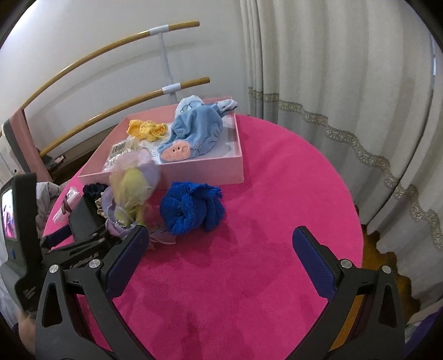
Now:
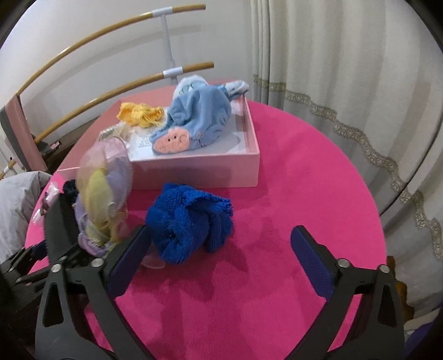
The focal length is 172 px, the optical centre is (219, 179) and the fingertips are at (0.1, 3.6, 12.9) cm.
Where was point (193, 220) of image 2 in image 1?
[195, 203]
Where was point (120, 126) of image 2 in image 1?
[130, 140]
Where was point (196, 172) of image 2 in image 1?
[195, 174]
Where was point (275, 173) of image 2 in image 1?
[258, 172]
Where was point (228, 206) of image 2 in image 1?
[218, 190]
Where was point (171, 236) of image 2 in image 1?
[179, 214]
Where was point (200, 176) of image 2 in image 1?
[199, 176]
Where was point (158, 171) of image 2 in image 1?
[166, 174]
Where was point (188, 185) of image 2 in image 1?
[190, 181]
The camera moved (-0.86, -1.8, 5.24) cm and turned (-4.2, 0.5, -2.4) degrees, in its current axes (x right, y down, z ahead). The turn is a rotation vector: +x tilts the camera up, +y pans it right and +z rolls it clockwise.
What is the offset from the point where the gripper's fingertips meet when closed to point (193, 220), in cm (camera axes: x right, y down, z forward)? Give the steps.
Same point in image 1: (195, 203)
Lens distortion: small
With the camera's turn undone = (195, 203) rotated by (4.2, -0.5, 2.4) degrees = (193, 189)
Parallax in y = 189 − 220 = -31 px
Pixels from centre = 189 − 179 = 10 px
Depth = (focal length × move down − pixels from centre × move ahead) / parallax = (172 × (-1.8) − 10 × 5.24) / (-31) = (-309.6 − 52.4) / (-31) = -362 / (-31) = 11.7 cm
Right of the camera = (x − centre x) × depth / focal length = (193 − 219) × 11.7 / 172 = -1.8 cm
Down from the camera = (y − centre y) × depth / focal length = (220 − 179) × 11.7 / 172 = 2.8 cm
Offset = (right, down, depth) − fingertips = (-1.8, 2.8, 11.7) − (0.1, 3.6, 12.9) = (-1.9, -0.8, -1.2) cm
Between the fingers? maybe
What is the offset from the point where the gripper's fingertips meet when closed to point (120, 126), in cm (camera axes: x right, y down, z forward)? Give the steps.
Same point in image 1: (130, 140)
Lens distortion: too large to triangulate
Depth ≈ 25.8 cm
Right of the camera ≈ -17.7 cm
Down from the camera ≈ -9.3 cm
Offset = (right, down, depth) − fingertips = (-17.7, -9.3, 25.8) − (0.1, 3.6, 12.9) = (-17.8, -12.9, 12.9) cm
Between the fingers? no
